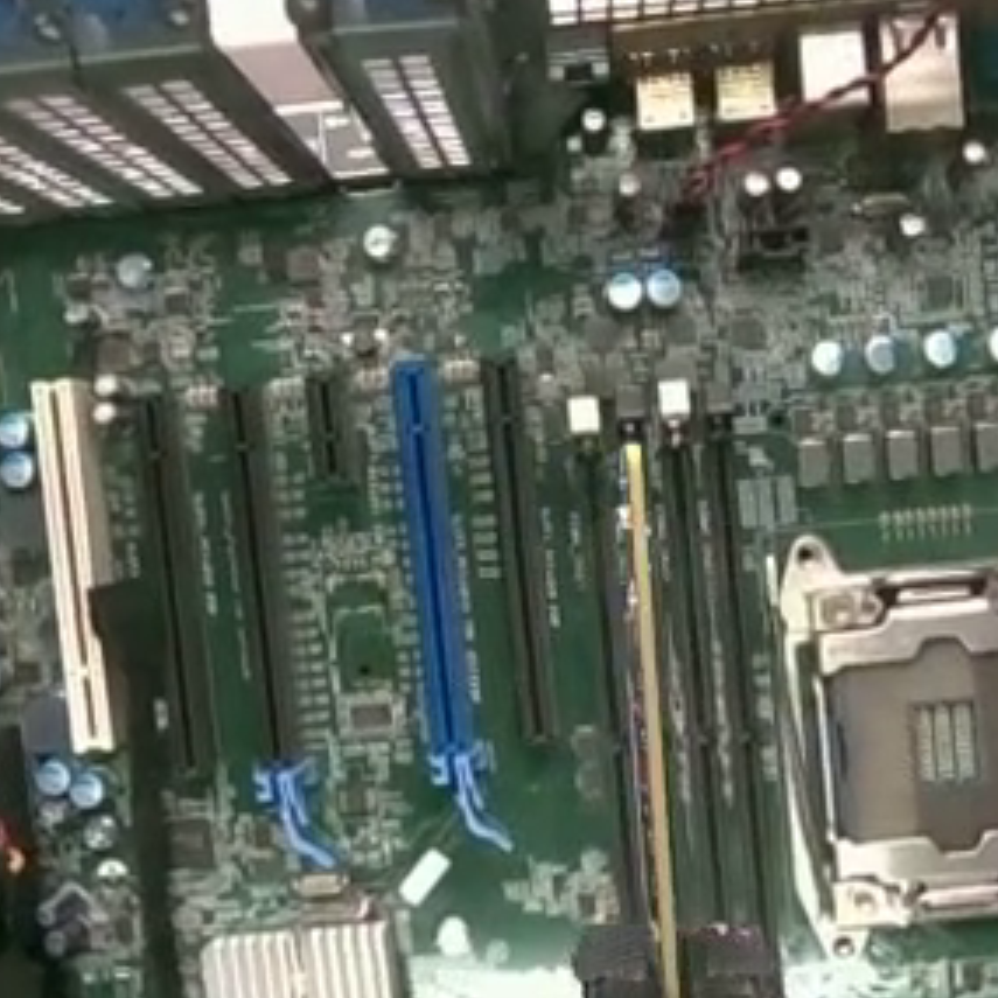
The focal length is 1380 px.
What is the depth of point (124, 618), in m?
0.310
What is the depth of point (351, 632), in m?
0.330
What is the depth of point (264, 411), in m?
0.327
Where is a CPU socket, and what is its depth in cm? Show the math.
Position in the image: (936, 688)
Opposite edges: (929, 568), (960, 917)
Size in the image = √((960 − 929)² + (917 − 568)²) = 350 px
Physical size ≈ 8.4 cm
Depth = focal length × physical size ÷ size in the image = 1380 × 8.4 ÷ 350 = 33.1 cm
